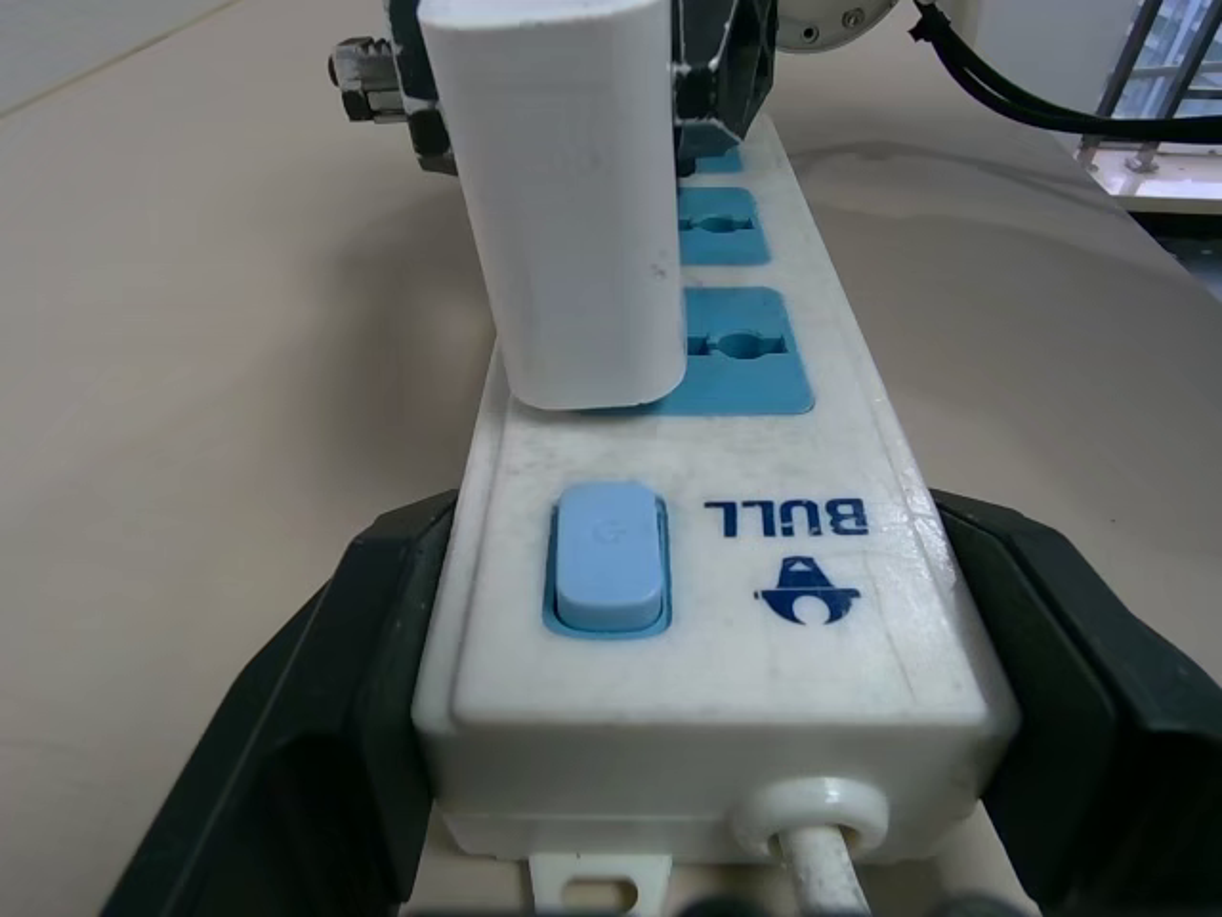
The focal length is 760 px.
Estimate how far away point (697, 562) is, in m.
0.080
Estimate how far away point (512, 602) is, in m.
0.076
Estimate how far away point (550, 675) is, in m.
0.070
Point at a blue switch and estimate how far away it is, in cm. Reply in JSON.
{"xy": [608, 533], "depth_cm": 7.9}
